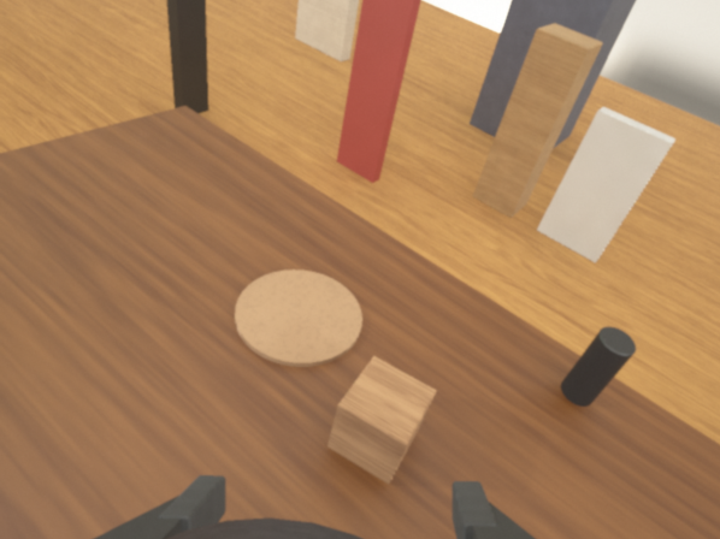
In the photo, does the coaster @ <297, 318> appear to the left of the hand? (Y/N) Y
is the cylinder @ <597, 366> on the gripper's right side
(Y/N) Y
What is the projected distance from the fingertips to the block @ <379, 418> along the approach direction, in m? about 0.113m
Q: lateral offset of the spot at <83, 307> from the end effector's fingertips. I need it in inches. left: 7.2in
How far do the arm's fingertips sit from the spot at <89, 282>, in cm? about 27.4cm
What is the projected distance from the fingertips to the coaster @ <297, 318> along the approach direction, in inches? about 8.0in
